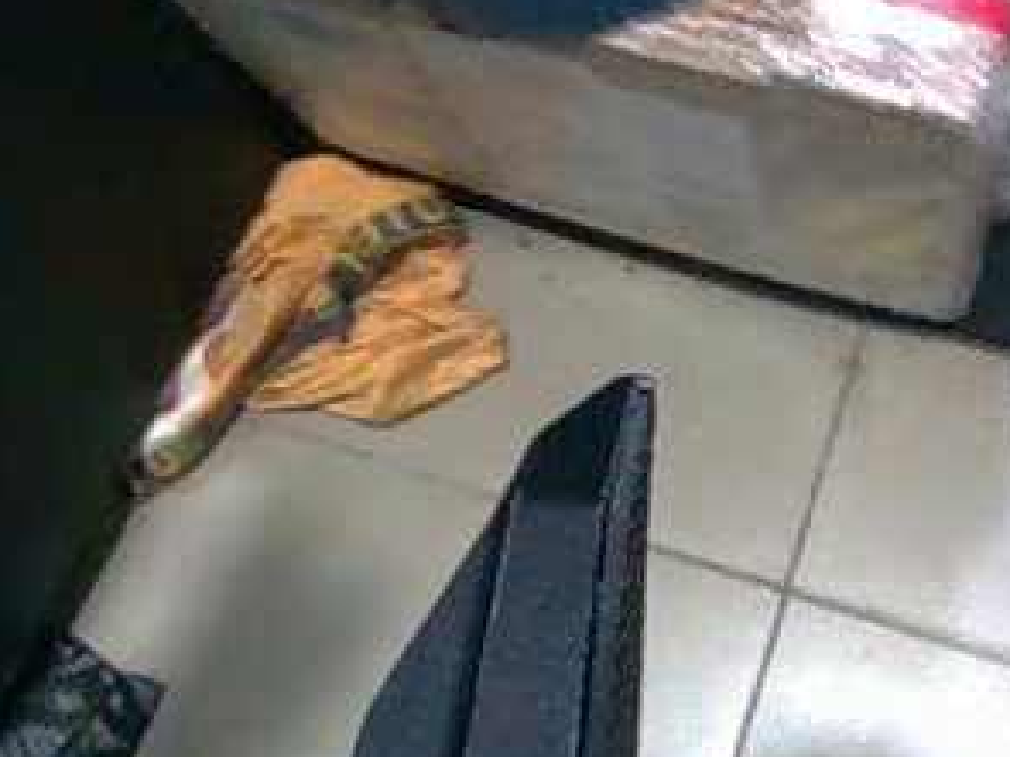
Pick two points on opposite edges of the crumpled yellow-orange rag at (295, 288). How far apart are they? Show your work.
Physical size ~ 13.6 cm
Edge pixels: (269, 186), (327, 412)
Size in the image = sqrt((327 - 269)**2 + (412 - 186)**2) = 233 px
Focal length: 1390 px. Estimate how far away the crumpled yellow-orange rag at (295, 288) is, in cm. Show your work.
Depth = focal length * physical size / size in the image = 1390 * 13.6 / 233 = 81.1 cm
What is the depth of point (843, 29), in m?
0.549
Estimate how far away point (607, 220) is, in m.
0.757
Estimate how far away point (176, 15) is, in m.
0.682
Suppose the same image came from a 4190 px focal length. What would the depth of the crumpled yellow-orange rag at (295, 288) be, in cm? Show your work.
Depth = focal length * physical size / size in the image = 4190 * 13.6 / 233 = 244.6 cm
